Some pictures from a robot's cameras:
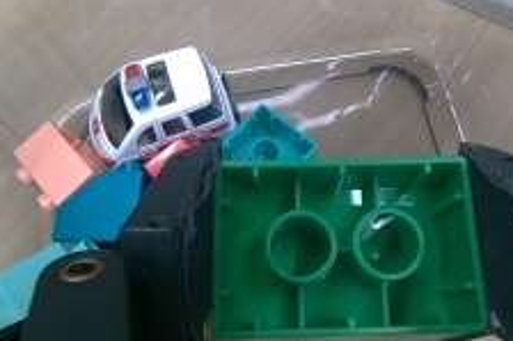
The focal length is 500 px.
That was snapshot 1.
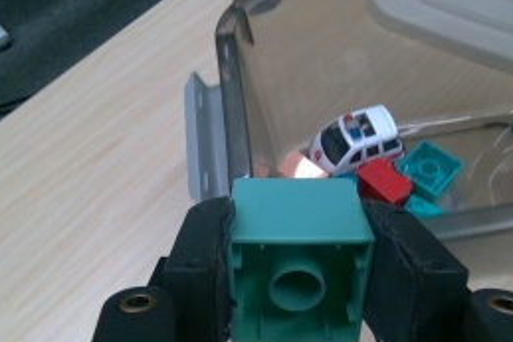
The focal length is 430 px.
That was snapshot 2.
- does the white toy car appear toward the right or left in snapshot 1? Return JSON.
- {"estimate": "left"}
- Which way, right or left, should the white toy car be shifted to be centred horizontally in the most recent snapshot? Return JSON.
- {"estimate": "left"}
